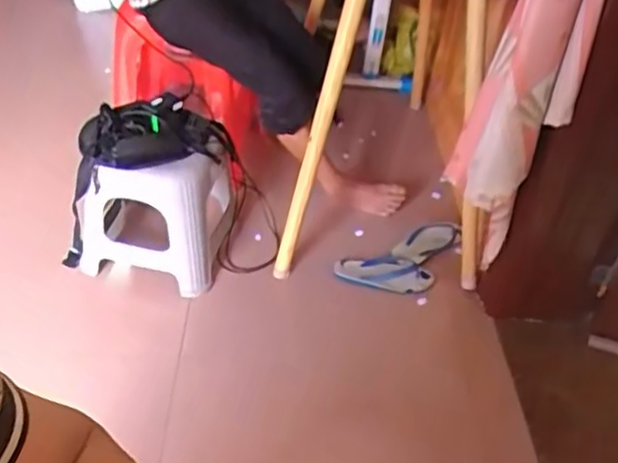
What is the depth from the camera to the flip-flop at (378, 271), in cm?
158.4
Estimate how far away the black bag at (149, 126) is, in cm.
137.5
